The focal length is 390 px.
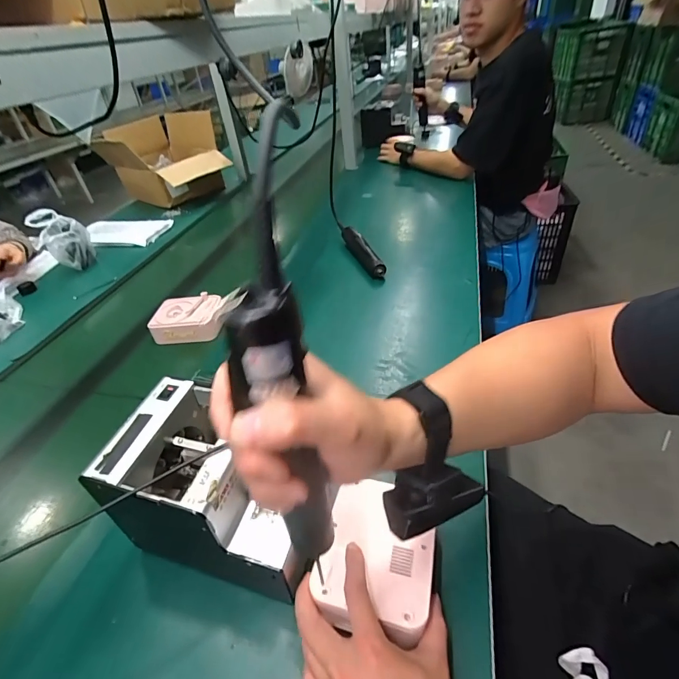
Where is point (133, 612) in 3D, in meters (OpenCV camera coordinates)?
(-0.198, 0.262, 0.358)

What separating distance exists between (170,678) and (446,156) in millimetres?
1302

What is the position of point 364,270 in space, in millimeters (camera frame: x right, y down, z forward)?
(53, -149, 839)

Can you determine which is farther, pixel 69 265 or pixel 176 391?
pixel 69 265

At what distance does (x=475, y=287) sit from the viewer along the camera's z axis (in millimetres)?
759

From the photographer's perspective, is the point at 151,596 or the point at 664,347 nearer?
the point at 664,347

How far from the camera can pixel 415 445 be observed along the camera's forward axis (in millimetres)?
256

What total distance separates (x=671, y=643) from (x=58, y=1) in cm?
90.9

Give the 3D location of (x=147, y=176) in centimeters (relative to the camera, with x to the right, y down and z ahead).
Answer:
(-63.7, -54.3, 124.6)

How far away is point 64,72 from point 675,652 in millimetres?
809

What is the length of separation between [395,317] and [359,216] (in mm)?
545

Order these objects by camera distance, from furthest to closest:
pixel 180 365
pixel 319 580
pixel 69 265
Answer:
pixel 69 265
pixel 180 365
pixel 319 580

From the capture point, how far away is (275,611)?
358mm

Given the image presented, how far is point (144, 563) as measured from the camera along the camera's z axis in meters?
0.384

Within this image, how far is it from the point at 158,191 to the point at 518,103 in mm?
1129

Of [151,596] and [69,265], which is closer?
[151,596]

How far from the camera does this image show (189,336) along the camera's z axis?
2.322 ft

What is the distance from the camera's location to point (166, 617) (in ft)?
1.163

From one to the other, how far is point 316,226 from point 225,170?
26.49 inches

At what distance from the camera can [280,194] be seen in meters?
1.389

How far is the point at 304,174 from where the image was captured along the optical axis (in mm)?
1485

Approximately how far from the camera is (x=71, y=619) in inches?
13.91

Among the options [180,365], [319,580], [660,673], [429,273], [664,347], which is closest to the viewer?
[664,347]
